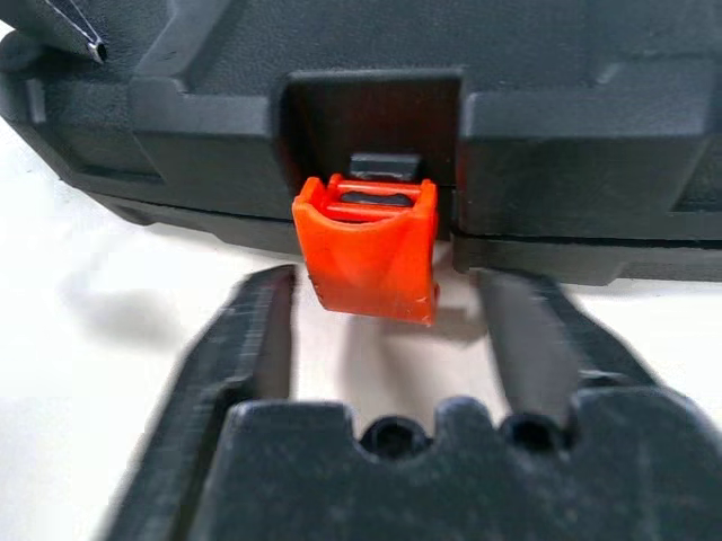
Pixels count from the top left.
(1) The spot at (72, 64) from the spot at (577, 29), distance in inches?
Solution: 4.6
(2) Guess how far the spot at (216, 37) is from the lens. Use inches.
Solution: 4.1
(3) Could you estimate how far the spot at (45, 124) is from the camera in inches?
Solution: 4.5
(4) What depth would a depth sensor at the camera report for the spot at (577, 29) in inches?
Solution: 3.1
(5) depth from camera for the spot at (72, 64)
Use inches.
Solution: 4.4
(6) If I'm looking through this camera, how far away is the spot at (613, 402) in inches?
Solution: 2.2
(7) If I'm looking through this camera, how far away is the spot at (146, 328) in inches?
Solution: 5.5
(8) Given 4 inches, is the spot at (548, 118) nearer the camera than that? (Y/N)
Solution: Y.
